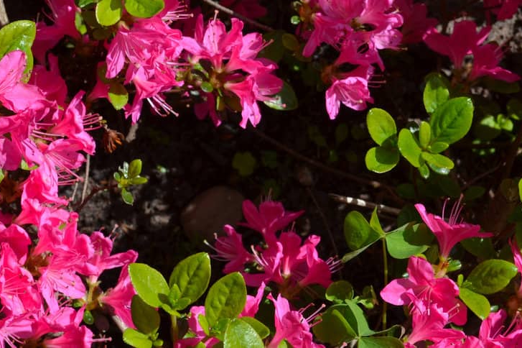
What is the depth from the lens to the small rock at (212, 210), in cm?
137.3
